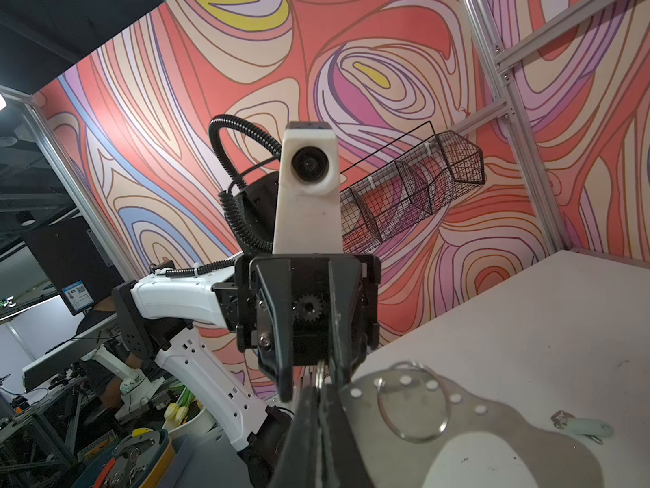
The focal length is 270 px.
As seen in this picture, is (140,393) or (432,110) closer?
(432,110)

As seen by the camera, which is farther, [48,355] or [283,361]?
[48,355]

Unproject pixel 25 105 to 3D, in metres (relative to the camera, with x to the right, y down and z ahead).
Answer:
(-0.733, -0.319, 0.640)

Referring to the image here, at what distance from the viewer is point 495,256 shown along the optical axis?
76.0 cm

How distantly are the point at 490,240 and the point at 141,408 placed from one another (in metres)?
1.432

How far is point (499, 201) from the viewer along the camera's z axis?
0.737m

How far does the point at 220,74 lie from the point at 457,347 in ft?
2.643

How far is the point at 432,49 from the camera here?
0.670 metres

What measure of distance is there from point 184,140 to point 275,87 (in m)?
0.258

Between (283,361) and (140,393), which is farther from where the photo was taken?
(140,393)

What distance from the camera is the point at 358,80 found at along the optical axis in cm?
67.3

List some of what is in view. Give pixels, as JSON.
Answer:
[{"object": "larger split ring", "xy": [411, 401]}]

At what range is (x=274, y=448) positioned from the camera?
0.427m

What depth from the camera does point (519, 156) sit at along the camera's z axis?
71.3cm

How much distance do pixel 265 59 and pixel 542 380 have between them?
82.0 centimetres

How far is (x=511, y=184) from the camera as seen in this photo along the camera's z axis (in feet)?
2.397

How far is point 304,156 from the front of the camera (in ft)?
0.533

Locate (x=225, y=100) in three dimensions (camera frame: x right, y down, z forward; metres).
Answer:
(-0.248, -0.333, 0.666)
